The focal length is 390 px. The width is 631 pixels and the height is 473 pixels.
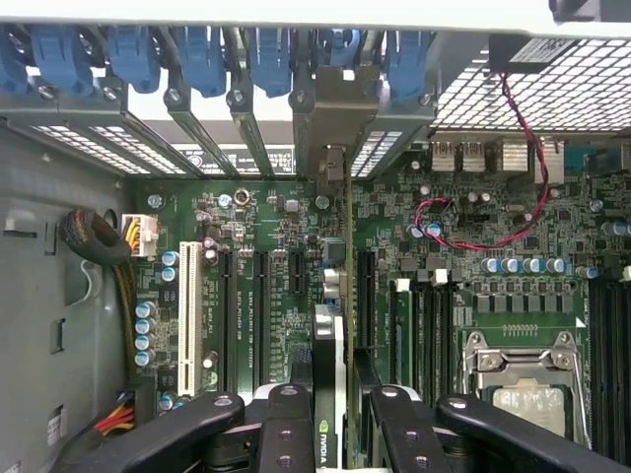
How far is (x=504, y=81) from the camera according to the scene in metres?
0.129

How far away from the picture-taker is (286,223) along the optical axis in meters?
0.233

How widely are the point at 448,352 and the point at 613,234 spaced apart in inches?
5.04

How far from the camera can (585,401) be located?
0.763ft

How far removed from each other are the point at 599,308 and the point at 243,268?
8.64 inches

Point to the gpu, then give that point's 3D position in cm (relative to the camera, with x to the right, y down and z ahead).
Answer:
[331, 354], at (0.6, 4.0, 13.7)

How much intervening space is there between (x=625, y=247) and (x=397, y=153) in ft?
0.575

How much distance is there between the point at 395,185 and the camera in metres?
0.236

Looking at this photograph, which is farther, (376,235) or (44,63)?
(376,235)

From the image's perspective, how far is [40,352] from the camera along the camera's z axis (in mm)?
159

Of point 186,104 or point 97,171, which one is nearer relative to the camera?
point 186,104

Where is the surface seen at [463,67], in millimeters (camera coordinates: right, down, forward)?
(49, -57, 126)

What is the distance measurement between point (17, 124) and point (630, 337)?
1.080 ft

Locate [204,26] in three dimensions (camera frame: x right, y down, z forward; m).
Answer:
(-0.024, -0.048, 0.085)

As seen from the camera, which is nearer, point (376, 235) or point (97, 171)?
point (97, 171)

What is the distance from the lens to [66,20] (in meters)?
0.083

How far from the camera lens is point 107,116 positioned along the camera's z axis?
127mm

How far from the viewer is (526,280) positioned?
23.4 cm

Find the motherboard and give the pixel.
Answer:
(315,246)
